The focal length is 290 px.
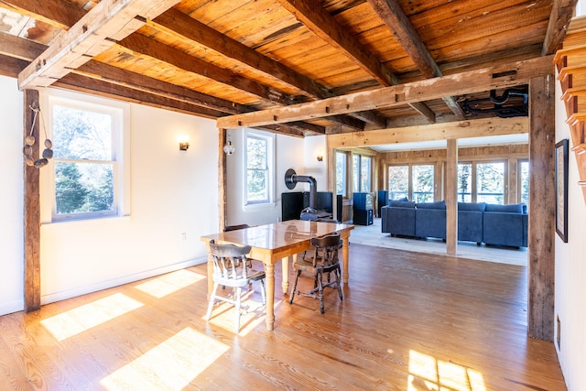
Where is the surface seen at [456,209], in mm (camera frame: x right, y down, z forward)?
(3000, 252, 5375)

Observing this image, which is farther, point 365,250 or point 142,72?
point 365,250

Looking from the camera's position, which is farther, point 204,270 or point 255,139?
point 255,139

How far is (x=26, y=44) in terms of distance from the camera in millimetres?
2592

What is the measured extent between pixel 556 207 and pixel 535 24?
1.46 meters

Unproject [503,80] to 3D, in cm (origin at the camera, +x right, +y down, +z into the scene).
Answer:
(192, -106, 268)

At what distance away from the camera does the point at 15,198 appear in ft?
9.98

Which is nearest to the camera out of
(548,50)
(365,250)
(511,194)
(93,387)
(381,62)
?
(93,387)

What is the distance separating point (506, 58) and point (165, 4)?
3079mm

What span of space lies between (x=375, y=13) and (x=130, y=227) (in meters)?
3.79

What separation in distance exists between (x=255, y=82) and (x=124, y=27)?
1.97 meters

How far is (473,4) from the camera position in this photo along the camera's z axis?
6.65 ft

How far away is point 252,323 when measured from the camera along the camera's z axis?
281cm

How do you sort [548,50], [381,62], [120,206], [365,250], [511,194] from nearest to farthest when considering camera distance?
1. [548,50]
2. [381,62]
3. [120,206]
4. [365,250]
5. [511,194]

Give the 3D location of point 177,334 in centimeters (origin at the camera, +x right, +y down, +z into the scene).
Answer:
(-103, 124, 261)

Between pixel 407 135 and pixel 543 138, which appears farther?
pixel 407 135

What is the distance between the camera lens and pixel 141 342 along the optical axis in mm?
2477

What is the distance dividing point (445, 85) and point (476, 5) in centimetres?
99

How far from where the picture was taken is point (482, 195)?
32.1 ft

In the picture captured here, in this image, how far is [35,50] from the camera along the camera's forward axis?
8.70 ft

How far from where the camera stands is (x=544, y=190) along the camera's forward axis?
2.45 meters

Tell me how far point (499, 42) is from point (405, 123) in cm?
325

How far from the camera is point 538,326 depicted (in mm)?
2521
